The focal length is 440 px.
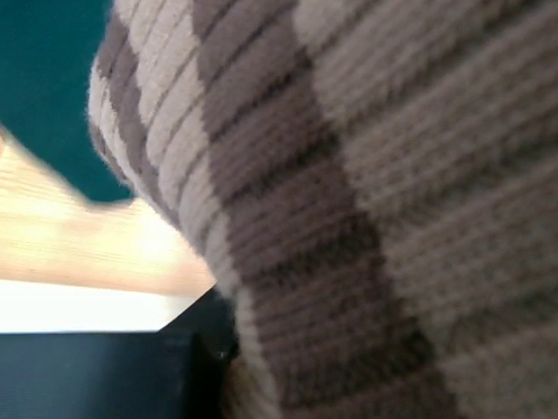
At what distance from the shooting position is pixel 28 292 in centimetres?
23.8

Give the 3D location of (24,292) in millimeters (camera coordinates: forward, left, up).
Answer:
(238, 144, -47)

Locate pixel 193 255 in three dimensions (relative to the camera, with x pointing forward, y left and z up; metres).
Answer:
(0.311, 0.061, -0.033)

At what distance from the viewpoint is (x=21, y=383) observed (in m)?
0.032

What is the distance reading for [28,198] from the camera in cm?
31.5

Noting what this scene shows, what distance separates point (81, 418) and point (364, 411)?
0.020 metres

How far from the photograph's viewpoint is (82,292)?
24.2 centimetres

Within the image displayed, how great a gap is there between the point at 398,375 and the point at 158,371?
1.8 centimetres

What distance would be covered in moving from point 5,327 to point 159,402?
0.304 metres

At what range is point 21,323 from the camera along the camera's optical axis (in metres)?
0.262

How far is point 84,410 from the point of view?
0.031 m

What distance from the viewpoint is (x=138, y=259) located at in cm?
30.4

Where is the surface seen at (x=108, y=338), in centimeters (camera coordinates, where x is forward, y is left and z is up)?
(3.4, 1.4, -1.0)

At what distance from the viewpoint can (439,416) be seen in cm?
3.1

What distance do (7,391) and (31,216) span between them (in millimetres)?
320

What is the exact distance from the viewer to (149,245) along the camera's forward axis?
0.310 metres

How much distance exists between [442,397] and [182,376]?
0.066ft
